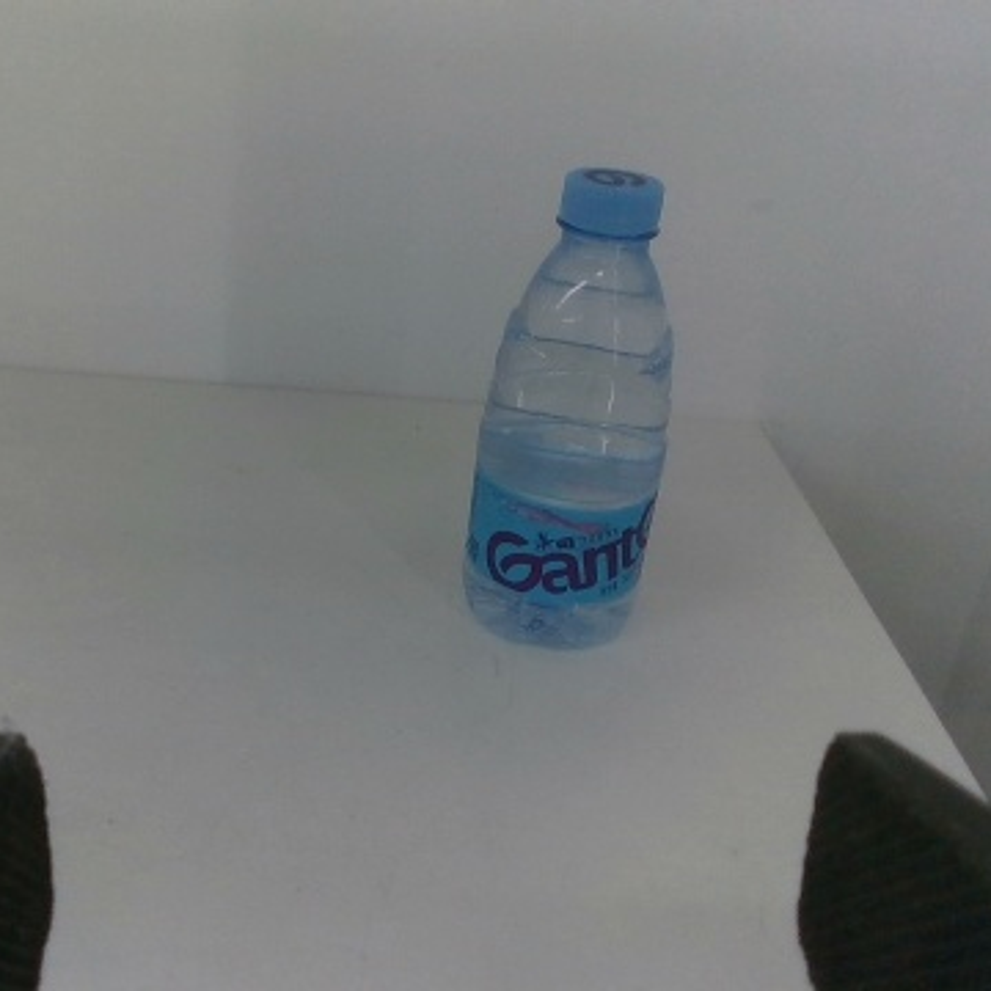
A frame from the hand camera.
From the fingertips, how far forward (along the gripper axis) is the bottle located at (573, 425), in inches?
11.4 inches

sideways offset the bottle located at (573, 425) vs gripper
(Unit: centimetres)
right by 6.2 centimetres

